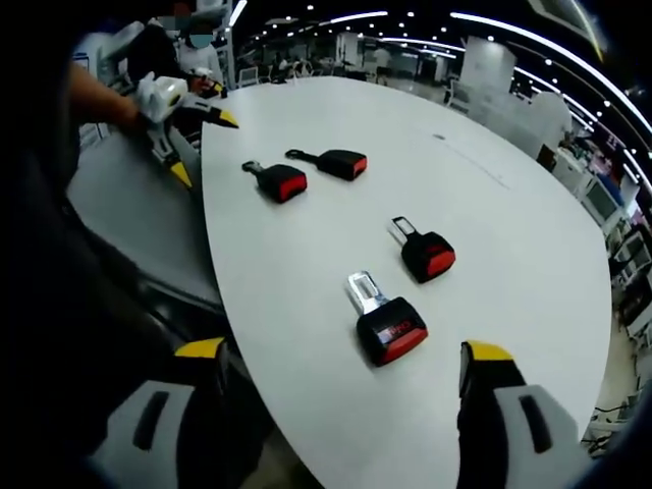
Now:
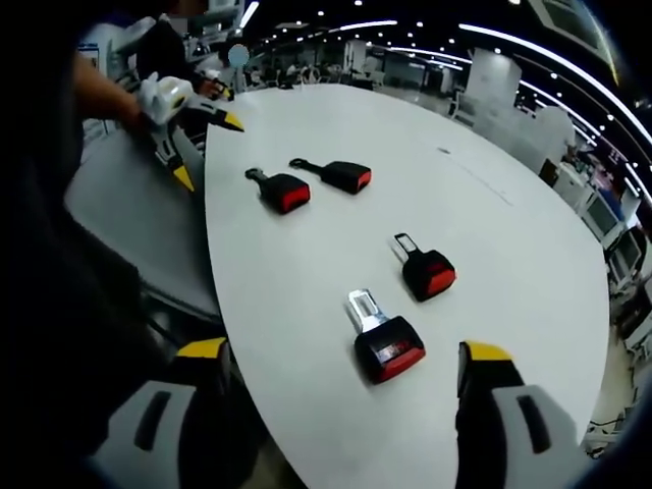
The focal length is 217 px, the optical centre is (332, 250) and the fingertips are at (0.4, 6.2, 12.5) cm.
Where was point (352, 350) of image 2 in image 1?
[354, 333]
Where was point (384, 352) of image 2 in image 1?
[386, 333]
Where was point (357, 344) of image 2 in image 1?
[358, 326]
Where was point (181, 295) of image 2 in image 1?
[183, 286]
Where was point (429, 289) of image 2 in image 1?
[429, 271]
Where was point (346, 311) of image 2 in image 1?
[347, 293]
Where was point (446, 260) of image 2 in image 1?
[445, 241]
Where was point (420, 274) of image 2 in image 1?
[419, 256]
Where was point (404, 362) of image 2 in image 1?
[407, 342]
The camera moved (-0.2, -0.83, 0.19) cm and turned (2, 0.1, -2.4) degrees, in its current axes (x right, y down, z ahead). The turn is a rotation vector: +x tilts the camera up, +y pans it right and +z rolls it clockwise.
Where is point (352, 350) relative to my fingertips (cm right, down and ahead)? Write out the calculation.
Match in image 1: (354, 333)
Lens distortion: small
Corrected for the turn = (354, 333) rotated by (-2, -0.1, 2.4) degrees = (350, 343)
Parallax in y = 343 − 350 = -7 px, too small to triangulate
Depth ≈ 17.8 cm
Right of the camera ≈ 1.9 cm
Down from the camera ≈ 9.0 cm
Offset = (right, down, depth) − fingertips = (1.9, 9.0, 17.8) − (0.4, 6.2, 12.5) = (1.5, 2.8, 5.3) cm
Between the fingers? no
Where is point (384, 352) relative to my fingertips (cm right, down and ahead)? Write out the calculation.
Match in image 1: (386, 333)
Lens distortion: small
Corrected for the turn = (386, 333) rotated by (-2, -0.1, 2.4) degrees = (383, 344)
Parallax in y = 344 − 352 = -8 px, too small to triangulate
Depth ≈ 15.2 cm
Right of the camera ≈ 4.1 cm
Down from the camera ≈ 8.0 cm
Offset = (right, down, depth) − fingertips = (4.1, 8.0, 15.2) − (0.4, 6.2, 12.5) = (3.7, 1.8, 2.7) cm
Between the fingers? no
